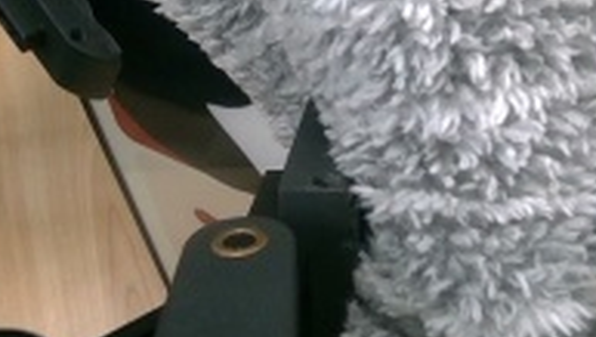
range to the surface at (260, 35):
8.8 cm
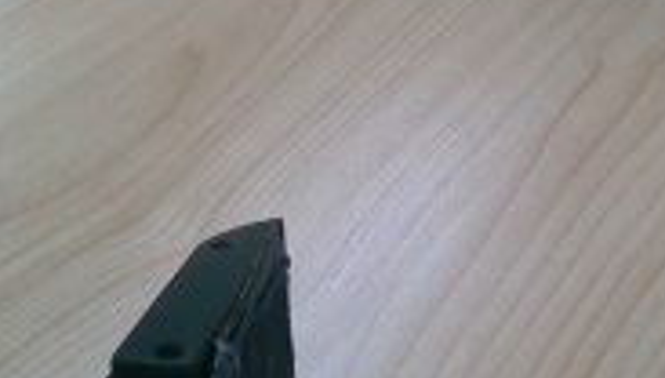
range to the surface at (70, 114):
22.7 cm
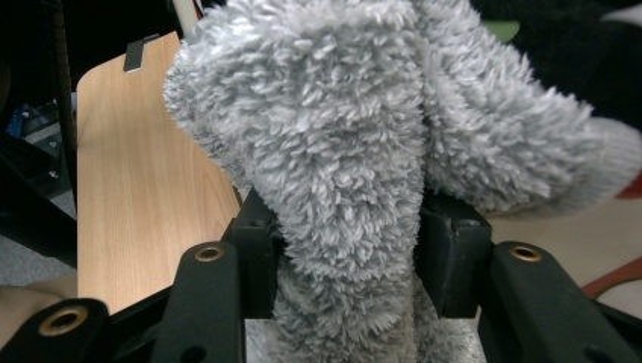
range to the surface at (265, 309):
7.8 cm
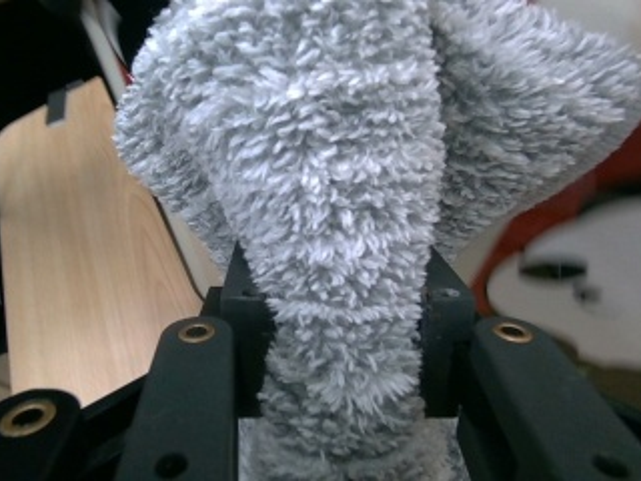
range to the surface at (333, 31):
6.6 cm
